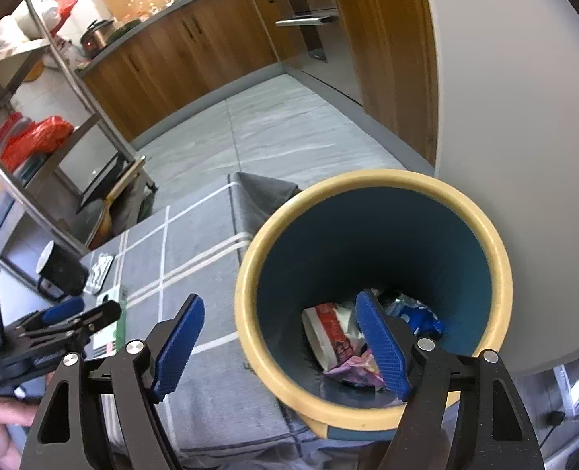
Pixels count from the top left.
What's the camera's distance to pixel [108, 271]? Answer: The camera is 39.1 centimetres from pixel [108, 271].
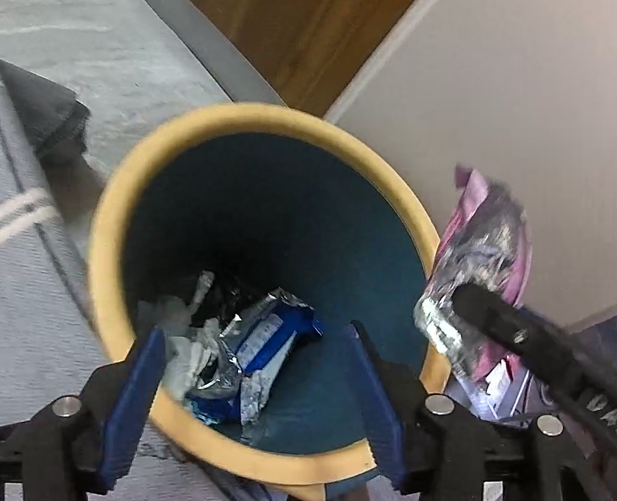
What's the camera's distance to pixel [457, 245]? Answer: The camera is 17.2 centimetres from pixel [457, 245].
